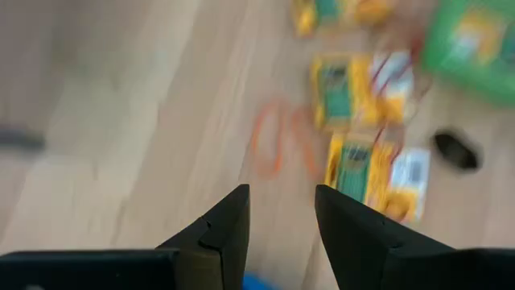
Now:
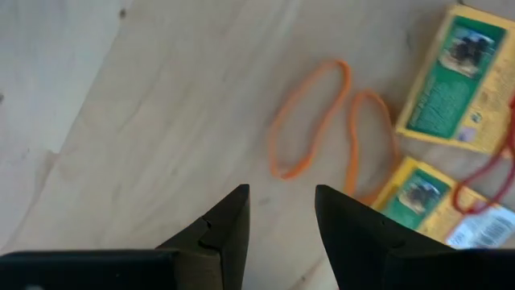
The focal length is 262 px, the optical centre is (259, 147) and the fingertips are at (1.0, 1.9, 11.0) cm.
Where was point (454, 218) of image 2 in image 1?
[386, 165]
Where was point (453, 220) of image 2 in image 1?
[387, 167]
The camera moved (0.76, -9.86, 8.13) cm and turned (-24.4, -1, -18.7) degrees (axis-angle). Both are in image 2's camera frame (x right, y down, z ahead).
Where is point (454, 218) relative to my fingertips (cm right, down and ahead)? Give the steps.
Same point in image 1: (386, 165)
Lens distortion: small
With the camera's turn undone = (386, 165) rotated by (24.4, 1, 18.7) degrees = (401, 95)
Shift in y = 95 - 218 = -123 px
Pixels from centre = 95 - 147 = -52 px
Depth = (focal length · move down - pixels from centre · move ahead) / shift = (262 · (-9.86) - (-52) · 8.13) / (-123) = (-2583.32 - (-422.76)) / (-123) = -2160.56 / (-123) = 17.6 cm
Right of the camera ≈ 13.3 cm
Down from the camera ≈ 4.8 cm
From the fingertips = (right, down, depth) - fingertips = (13.3, 4.8, 17.6) - (1.0, 1.9, 11.0) = (12.3, 2.9, 6.6) cm
Would the fingertips close on that exact spot? no
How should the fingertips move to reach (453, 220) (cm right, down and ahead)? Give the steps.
Same point in image 1: (387, 167)
Lens distortion: small
With the camera's turn undone = (387, 167) rotated by (24.4, 1, 18.7) degrees = (401, 97)
Shift in y = 97 - 220 = -123 px
Pixels from centre = 97 - 147 = -50 px
Depth = (focal length · move down - pixels from centre · move ahead) / shift = (262 · (-9.86) - (-50) · 8.13) / (-123) = (-2583.32 - (-406.5)) / (-123) = -2176.82 / (-123) = 17.7 cm
Right of the camera ≈ 13.3 cm
Down from the camera ≈ 4.9 cm
From the fingertips = (right, down, depth) - fingertips = (13.3, 4.9, 17.7) - (1.0, 1.9, 11.0) = (12.3, 3.0, 6.7) cm
Would the fingertips close on that exact spot? no
